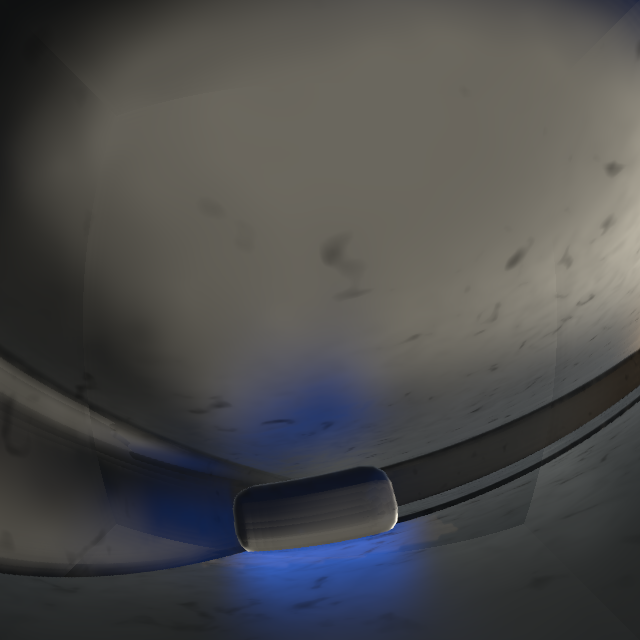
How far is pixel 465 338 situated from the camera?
193mm

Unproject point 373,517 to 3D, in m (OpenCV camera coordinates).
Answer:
(0.054, 0.199, 0.256)

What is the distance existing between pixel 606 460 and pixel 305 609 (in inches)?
7.73

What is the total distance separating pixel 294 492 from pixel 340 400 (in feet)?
0.452

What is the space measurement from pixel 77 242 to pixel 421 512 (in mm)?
491

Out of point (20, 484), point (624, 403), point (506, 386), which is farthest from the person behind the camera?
point (624, 403)

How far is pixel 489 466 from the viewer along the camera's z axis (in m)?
0.692

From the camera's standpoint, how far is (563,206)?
105mm

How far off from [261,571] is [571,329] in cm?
35.7

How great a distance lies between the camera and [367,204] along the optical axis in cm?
9.5

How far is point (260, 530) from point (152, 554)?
121 mm

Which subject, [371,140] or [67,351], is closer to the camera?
[371,140]

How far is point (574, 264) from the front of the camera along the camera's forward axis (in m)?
0.147

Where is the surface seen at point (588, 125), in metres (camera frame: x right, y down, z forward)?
(0.110, -0.079, 0.069)

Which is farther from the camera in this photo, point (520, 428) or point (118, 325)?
point (520, 428)

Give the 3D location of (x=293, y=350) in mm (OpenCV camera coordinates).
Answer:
(-14, 16, 161)

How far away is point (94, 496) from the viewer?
156 mm

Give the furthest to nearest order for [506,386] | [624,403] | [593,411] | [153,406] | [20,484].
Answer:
[593,411]
[624,403]
[506,386]
[153,406]
[20,484]

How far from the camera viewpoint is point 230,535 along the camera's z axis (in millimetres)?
318

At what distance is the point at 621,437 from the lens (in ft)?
0.481

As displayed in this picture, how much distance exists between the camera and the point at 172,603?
76 millimetres

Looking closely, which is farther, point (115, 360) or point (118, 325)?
point (115, 360)

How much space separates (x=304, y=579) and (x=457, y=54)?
0.226 m
